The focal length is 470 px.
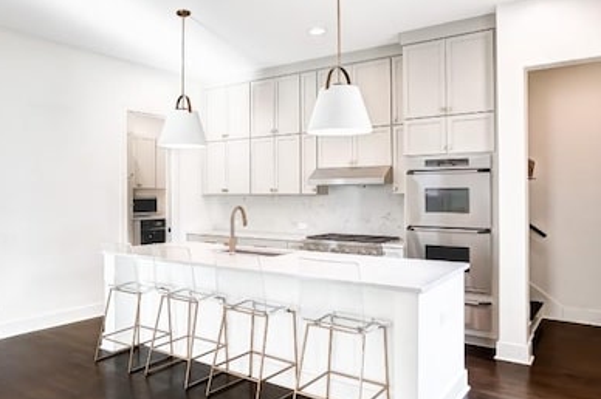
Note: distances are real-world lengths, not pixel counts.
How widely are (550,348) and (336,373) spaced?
255cm

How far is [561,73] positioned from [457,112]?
65.5 inches

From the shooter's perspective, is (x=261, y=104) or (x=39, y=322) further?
(x=261, y=104)

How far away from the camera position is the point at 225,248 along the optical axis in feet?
12.7

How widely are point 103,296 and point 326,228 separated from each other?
8.99ft

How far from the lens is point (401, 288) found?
2482 mm

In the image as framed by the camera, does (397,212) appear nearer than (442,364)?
No

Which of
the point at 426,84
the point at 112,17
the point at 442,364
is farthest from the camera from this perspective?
the point at 426,84

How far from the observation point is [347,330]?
2.62 meters

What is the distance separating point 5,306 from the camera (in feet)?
13.4

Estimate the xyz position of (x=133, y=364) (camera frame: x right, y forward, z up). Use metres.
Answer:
(-1.32, 3.55, -1.30)

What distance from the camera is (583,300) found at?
533 cm

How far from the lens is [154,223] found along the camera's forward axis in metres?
6.14

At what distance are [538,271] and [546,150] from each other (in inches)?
51.5

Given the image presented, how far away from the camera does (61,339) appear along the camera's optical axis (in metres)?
4.07

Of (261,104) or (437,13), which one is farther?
(261,104)

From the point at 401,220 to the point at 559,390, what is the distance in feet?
7.22

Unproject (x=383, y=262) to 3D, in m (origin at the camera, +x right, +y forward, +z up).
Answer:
(0.53, 3.22, -0.41)

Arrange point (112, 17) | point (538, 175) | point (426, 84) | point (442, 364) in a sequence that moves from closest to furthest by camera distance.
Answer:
point (442, 364) → point (112, 17) → point (426, 84) → point (538, 175)

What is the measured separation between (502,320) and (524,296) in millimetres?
270

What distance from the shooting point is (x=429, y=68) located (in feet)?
15.1

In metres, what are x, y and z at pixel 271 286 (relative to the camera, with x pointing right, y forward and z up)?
(-0.21, 3.24, -0.60)

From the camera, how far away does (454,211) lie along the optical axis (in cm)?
450
